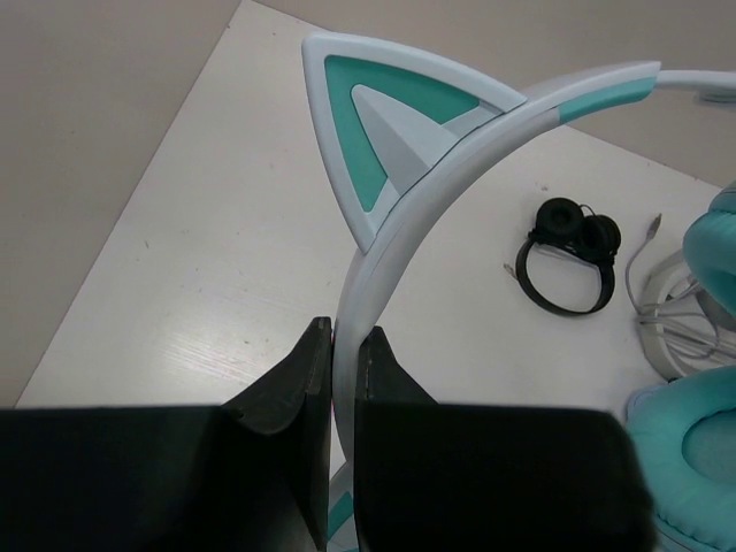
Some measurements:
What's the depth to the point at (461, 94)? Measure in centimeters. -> roughly 10.6 centimeters
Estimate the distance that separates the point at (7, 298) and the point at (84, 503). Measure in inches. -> roughly 20.4 inches
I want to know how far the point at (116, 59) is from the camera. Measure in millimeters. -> roughly 470 millimeters
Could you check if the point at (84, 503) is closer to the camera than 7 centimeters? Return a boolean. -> true
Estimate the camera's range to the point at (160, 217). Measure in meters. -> roughly 0.598 meters
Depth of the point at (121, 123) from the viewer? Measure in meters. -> roughly 0.519 meters
